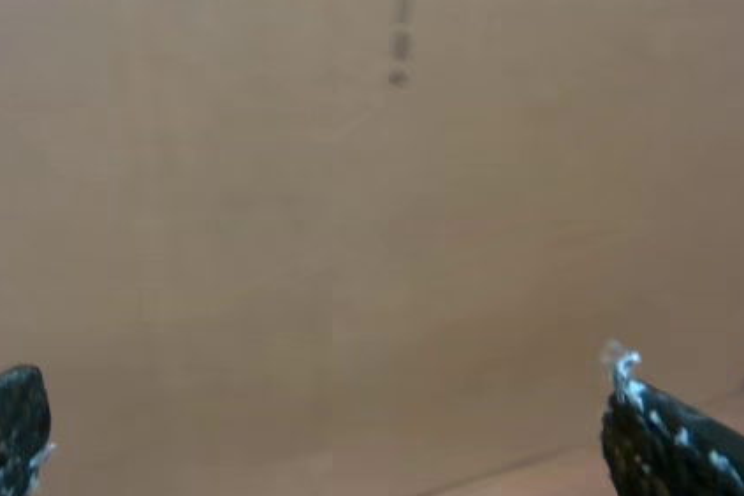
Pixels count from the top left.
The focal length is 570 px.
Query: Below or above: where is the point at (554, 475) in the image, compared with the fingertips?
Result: Below
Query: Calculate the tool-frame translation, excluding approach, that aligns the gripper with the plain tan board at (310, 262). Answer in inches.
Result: Left 0.9 inches, down 7.5 inches
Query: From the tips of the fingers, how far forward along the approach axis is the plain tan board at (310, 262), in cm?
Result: 34.2 centimeters
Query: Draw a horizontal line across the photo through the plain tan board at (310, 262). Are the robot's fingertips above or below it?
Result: Below
